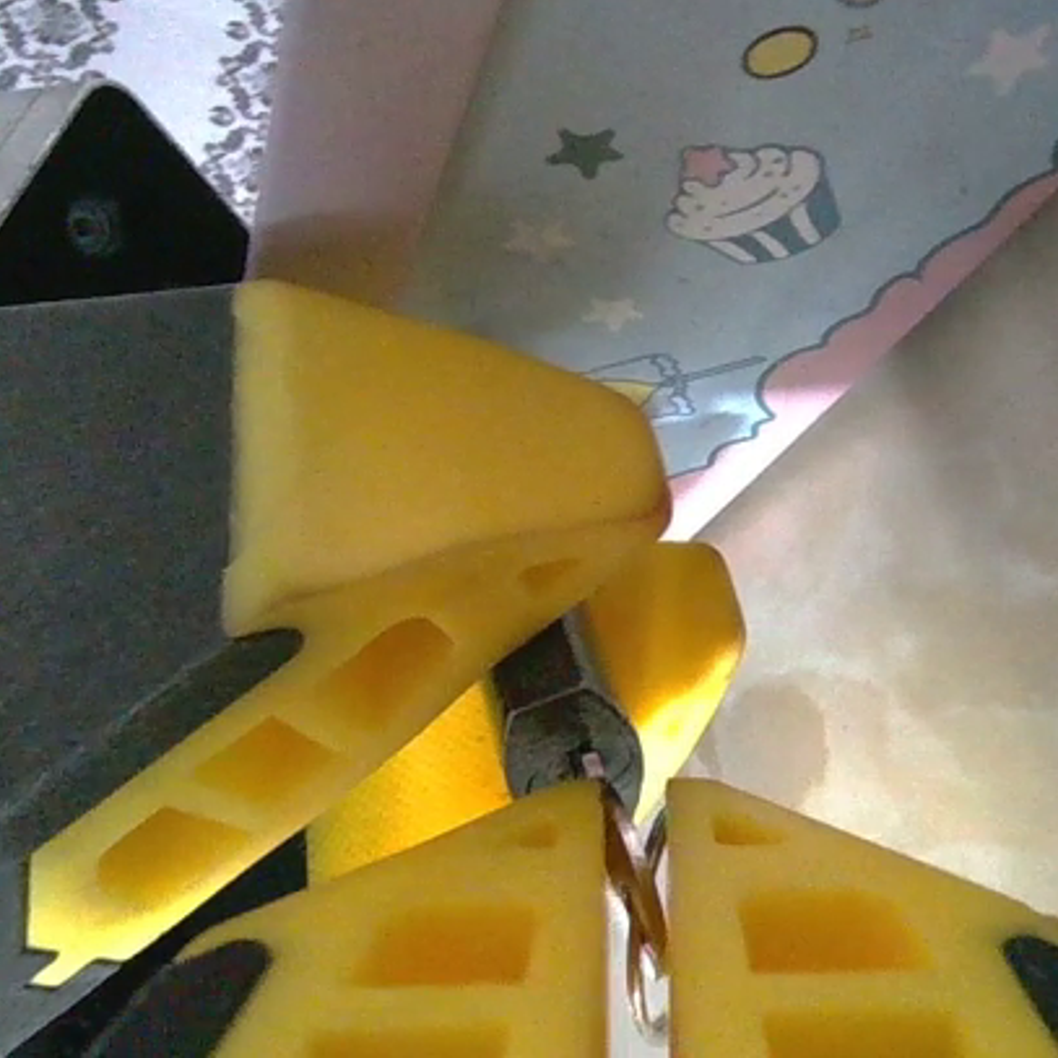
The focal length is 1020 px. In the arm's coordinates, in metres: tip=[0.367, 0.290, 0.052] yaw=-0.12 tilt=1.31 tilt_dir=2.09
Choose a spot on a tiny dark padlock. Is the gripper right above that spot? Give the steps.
Tiny dark padlock: at (554, 721)
Going straight down, the gripper lands at: (647, 819)
Gap right in the image ≈ -0.006 m
Gap up in the image ≈ 0.009 m
Image right, in the arm's axes = (cos(yaw), sin(yaw)) = (cos(-0.12), sin(-0.12)) = (0.993, -0.120)
Image up, in the arm's axes = (-sin(yaw), cos(yaw)) = (0.120, 0.993)
Move = gap right × image right + gap up × image up = -0.006 × (0.993, -0.120) + 0.009 × (0.120, 0.993) = (-0.005, 0.010) m
New position = tip + move = (0.367, 0.290) + (-0.005, 0.010) = (0.362, 0.300) m
Distance to move = √((-0.005)² + 0.010²) = 0.011 m
Lined up (within 0.02 m)? 0.011 < 0.02, so yes
